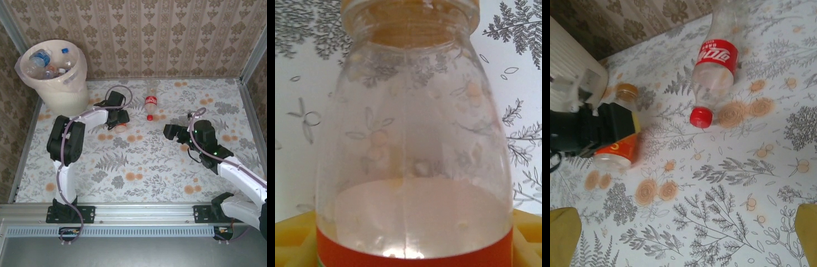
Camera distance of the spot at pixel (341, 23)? 10.1 cm
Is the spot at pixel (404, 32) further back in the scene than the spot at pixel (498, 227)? yes
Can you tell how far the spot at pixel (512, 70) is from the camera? 12.2 cm
